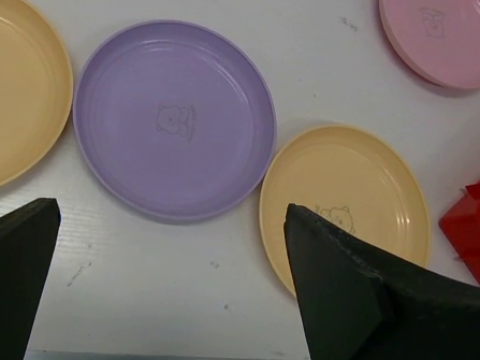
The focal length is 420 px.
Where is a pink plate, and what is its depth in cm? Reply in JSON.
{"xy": [445, 20], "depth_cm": 55.9}
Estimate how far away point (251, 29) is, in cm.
47.4
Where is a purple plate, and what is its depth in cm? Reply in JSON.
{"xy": [175, 123], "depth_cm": 42.3}
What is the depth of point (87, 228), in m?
0.379
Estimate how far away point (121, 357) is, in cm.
36.4
